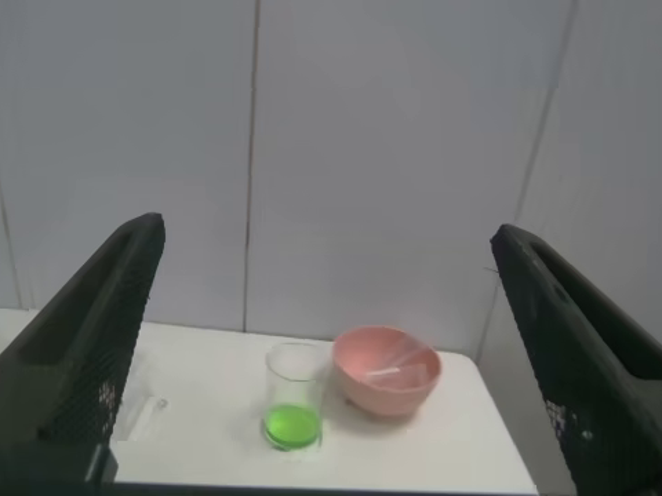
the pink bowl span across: 5.7in
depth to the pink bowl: 26.4in
